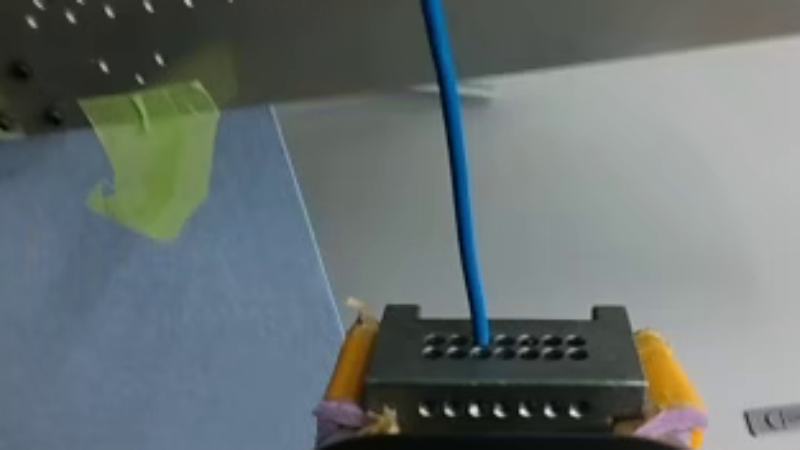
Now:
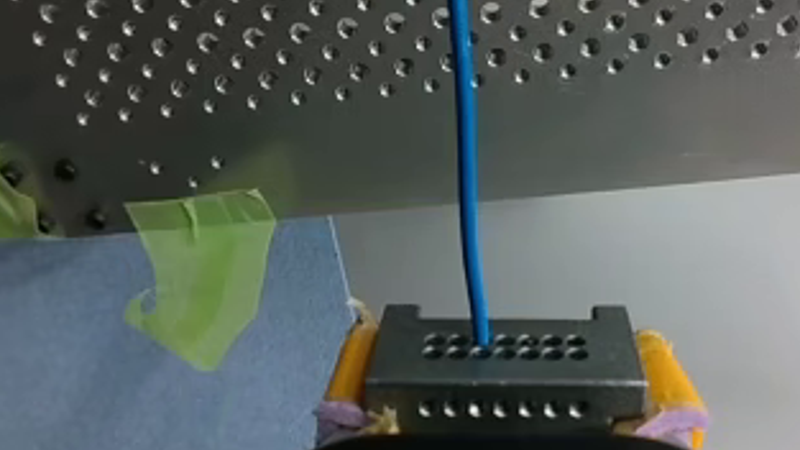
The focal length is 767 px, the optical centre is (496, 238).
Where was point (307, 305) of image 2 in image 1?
[259, 197]
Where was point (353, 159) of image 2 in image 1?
[286, 52]
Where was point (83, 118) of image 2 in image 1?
[33, 21]
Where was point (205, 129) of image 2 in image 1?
[150, 28]
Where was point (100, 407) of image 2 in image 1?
[73, 299]
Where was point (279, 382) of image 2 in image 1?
[238, 270]
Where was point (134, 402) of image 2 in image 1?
[104, 293]
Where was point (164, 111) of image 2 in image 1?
[109, 12]
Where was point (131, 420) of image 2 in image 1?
[103, 310]
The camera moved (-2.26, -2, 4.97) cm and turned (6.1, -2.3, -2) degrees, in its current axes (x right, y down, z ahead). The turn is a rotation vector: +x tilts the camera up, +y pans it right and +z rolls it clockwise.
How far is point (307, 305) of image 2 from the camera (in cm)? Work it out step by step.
Match in image 1: (259, 197)
Lens distortion: small
Without the rotation = (259, 197) rotated by (-6.1, 2.3, 2) degrees = (293, 271)
Disparity in y = 271 - 305 = -34 px
Pixels from centre = 271 - 238 = 33 px
Depth = (focal length * move down - pixels from centre * move ahead) / disparity = (767 * (-2) - 33 * 4.97) / (-34) = (-1534 - 164.01) / (-34) = -1698.01 / (-34) = 49.9 cm
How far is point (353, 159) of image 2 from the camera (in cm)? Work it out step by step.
Match in image 1: (286, 52)
Lens distortion: small
Without the rotation = (286, 52) rotated by (-6.1, 2.3, 2) degrees = (328, 132)
Disparity in y = 132 - 159 = -27 px
Pixels from centre = 132 - 238 = -106 px
Depth = (focal length * move down - pixels from centre * move ahead) / disparity = (767 * (-2) - (-106) * 4.97) / (-27) = (-1534 - (-526.82)) / (-27) = -1007.18 / (-27) = 37.3 cm
